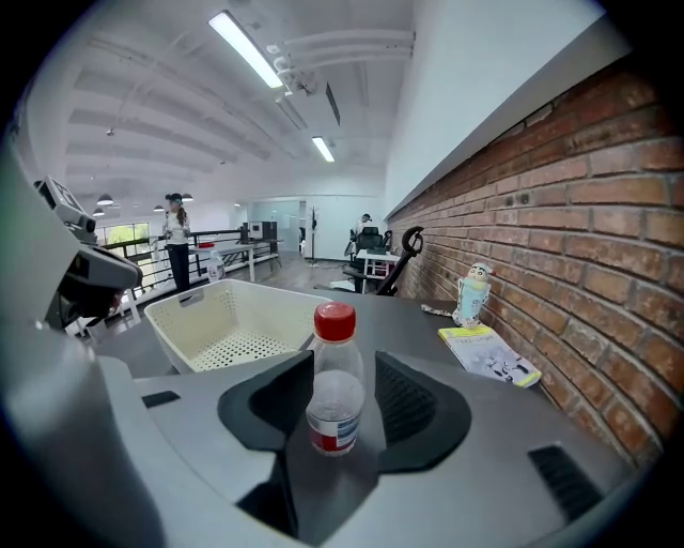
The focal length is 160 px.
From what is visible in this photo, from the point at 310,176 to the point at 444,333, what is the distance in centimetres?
547.5

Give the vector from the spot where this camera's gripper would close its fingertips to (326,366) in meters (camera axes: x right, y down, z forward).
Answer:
(-0.006, 0.018, 0.003)

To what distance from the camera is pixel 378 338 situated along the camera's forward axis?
434mm

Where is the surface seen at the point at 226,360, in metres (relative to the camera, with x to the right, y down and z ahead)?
(-0.277, 0.206, 0.299)

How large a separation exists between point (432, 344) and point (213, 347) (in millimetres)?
593

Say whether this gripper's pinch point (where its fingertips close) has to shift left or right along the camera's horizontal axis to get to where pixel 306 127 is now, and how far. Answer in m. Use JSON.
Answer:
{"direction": "left", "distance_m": 0.660}

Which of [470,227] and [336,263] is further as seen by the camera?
[336,263]

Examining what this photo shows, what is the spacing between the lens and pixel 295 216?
16.877ft

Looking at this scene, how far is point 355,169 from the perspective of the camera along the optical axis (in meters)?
4.442

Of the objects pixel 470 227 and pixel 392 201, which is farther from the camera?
pixel 392 201

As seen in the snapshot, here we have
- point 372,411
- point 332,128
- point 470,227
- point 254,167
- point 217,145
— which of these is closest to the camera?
point 372,411

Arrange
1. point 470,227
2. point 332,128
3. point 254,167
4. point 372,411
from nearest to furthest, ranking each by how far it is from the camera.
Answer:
point 372,411
point 470,227
point 332,128
point 254,167

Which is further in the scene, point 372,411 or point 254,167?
point 254,167

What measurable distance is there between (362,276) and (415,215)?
2.917 feet

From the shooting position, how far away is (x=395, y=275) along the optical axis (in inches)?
36.83

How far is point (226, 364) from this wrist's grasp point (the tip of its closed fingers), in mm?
357

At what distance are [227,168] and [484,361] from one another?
6.856m

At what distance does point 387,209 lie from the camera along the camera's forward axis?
3314mm

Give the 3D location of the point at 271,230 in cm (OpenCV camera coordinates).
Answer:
(-208.0, -119.3, 431.6)

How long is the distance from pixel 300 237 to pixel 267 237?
54.81 inches

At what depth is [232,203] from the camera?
454.6 centimetres

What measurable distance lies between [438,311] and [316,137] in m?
3.563

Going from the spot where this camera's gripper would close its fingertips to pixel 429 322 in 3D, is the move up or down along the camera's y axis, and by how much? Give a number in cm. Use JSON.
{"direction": "down", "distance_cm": 12.2}

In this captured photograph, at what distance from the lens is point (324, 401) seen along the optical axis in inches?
4.31

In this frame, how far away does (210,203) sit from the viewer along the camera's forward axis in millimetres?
4146

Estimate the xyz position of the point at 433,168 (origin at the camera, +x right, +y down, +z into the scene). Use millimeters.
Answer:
(496, -578, 741)

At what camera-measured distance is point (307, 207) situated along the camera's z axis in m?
4.919
